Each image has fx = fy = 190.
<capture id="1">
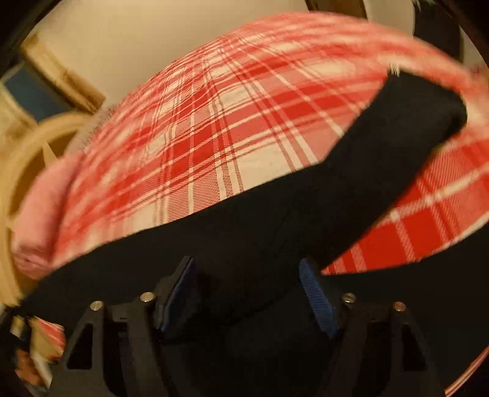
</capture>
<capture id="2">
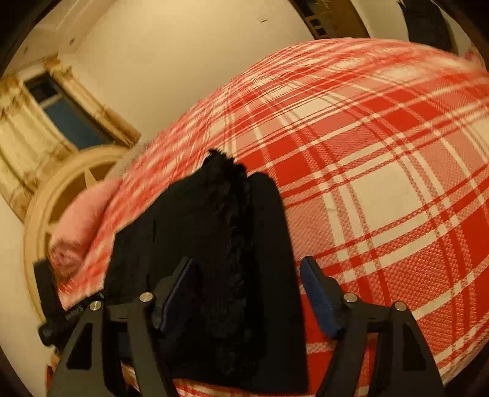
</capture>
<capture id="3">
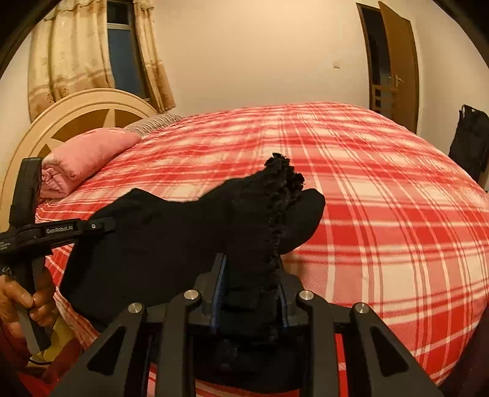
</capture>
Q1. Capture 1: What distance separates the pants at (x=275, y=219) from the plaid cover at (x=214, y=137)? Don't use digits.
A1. Fourteen centimetres.

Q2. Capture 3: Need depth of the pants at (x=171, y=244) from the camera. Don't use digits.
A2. Nineteen centimetres.

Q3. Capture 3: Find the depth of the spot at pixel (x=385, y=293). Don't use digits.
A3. Thirteen centimetres.

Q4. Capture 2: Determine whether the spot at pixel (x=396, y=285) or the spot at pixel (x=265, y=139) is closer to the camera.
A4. The spot at pixel (x=396, y=285).

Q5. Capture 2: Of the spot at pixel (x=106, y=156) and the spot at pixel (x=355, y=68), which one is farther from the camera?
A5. The spot at pixel (x=106, y=156).

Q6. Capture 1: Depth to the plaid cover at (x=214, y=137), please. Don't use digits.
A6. Twenty-two centimetres.

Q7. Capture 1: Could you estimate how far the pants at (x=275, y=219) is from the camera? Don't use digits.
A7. Fourteen centimetres.

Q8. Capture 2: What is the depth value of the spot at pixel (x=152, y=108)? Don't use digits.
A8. One hundred sixty-one centimetres.

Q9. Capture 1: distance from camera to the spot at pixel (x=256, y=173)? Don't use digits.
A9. Seventeen centimetres.

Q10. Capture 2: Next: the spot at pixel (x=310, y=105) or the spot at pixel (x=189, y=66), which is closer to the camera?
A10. The spot at pixel (x=310, y=105).

